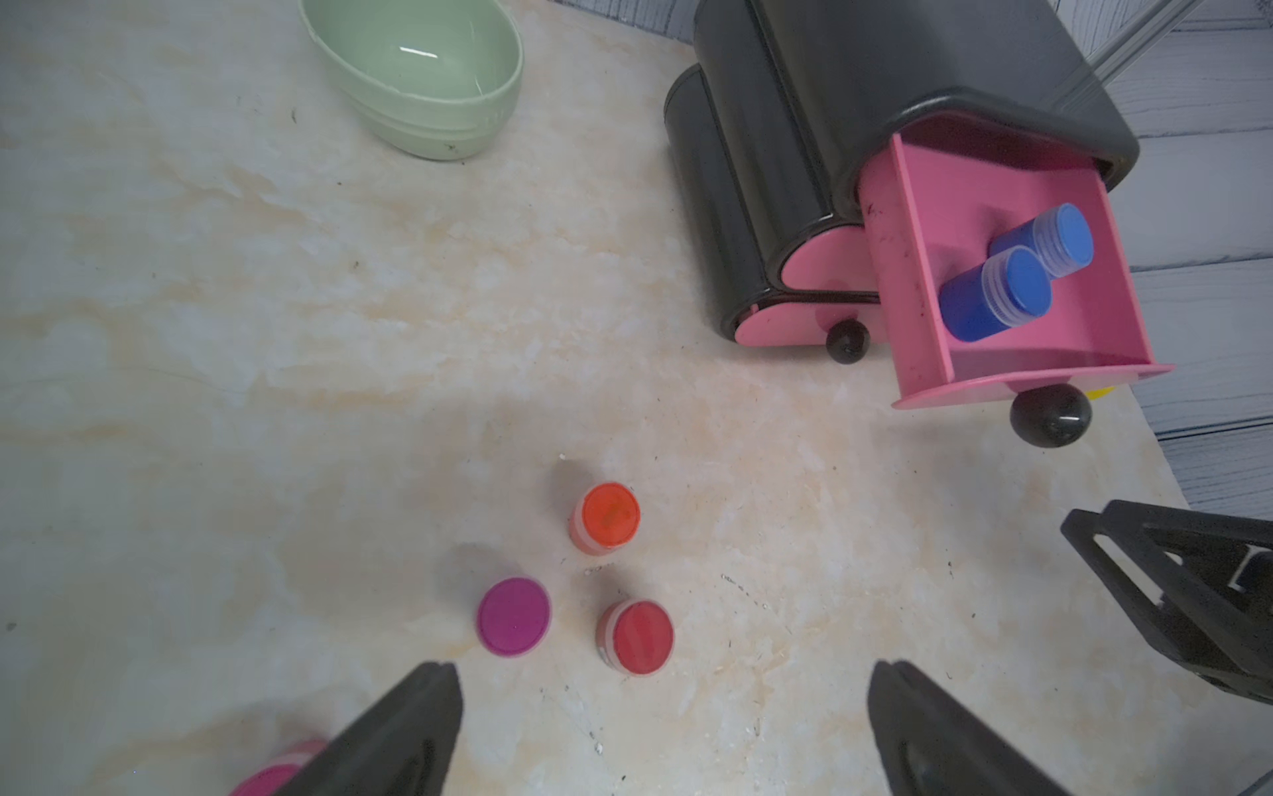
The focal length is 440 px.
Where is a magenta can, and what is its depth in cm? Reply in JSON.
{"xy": [513, 615], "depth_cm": 19.5}
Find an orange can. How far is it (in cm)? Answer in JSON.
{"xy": [606, 516], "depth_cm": 22.3}
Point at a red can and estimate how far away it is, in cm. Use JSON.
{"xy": [637, 636], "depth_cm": 20.9}
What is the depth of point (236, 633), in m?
0.184
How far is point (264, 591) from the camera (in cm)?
19.2
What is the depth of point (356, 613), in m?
0.200
